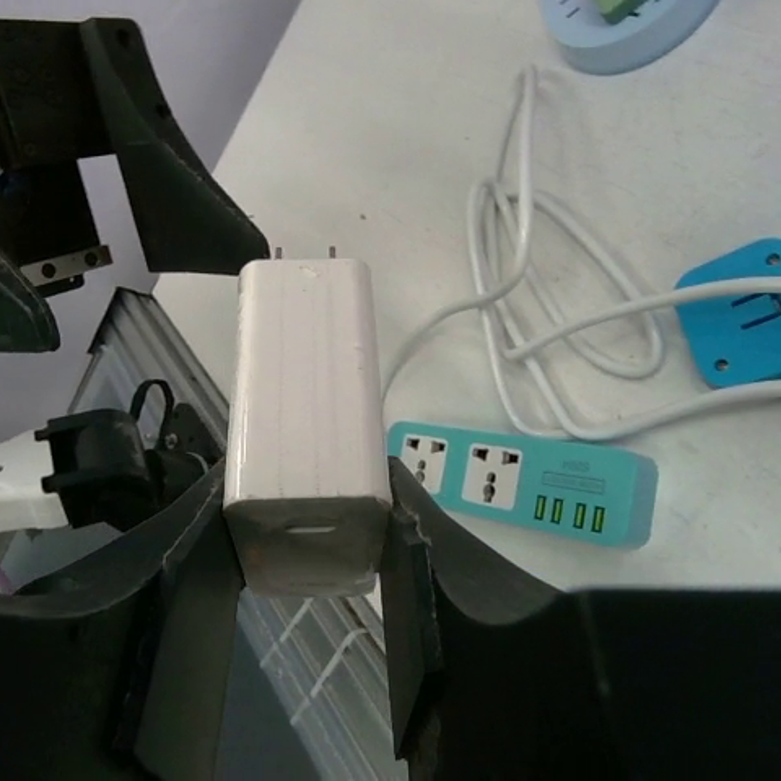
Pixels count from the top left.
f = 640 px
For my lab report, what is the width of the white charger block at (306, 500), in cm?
2.7 centimeters
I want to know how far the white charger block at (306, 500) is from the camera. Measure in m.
0.106 meters
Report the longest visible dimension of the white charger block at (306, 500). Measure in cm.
7.1 centimeters
